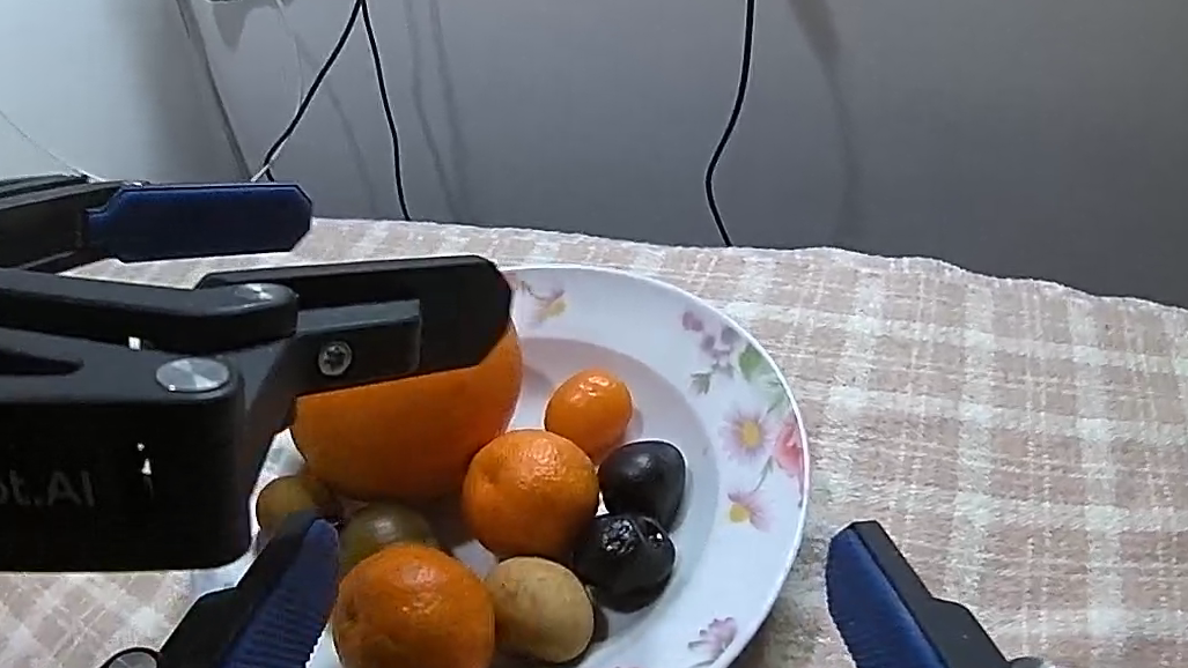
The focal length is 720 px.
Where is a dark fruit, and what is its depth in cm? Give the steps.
Location: (644, 474)
Edges: (600, 466), (684, 490)
Size in pixels = sqrt((684 - 600)**2 + (490 - 466)**2) = 87 px
Physical size ~ 2.4 cm
Distance = focal length * physical size / size in pixels = 720 * 2.4 / 87 = 19.9 cm
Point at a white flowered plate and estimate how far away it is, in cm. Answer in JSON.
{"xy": [709, 391], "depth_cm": 21.3}
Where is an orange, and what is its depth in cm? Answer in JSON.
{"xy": [413, 620], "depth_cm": 13.9}
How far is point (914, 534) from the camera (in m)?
0.19
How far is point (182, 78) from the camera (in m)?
0.55
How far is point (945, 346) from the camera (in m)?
0.24
